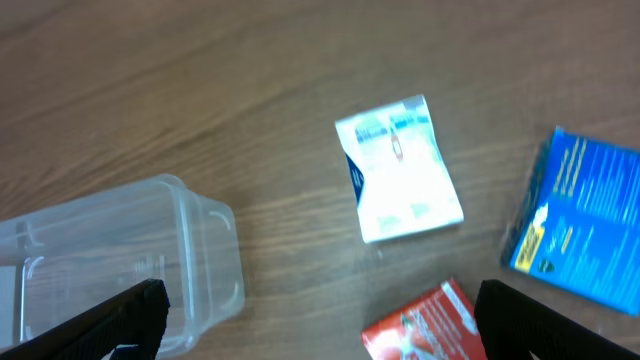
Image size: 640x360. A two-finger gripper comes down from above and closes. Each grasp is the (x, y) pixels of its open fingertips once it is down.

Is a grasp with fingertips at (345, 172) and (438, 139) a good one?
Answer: Yes

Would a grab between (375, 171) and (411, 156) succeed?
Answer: No

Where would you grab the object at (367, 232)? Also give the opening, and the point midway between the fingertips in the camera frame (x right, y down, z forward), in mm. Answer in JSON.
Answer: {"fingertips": [[348, 187], [445, 162]], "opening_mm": 90, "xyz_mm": [72, -3, 296]}

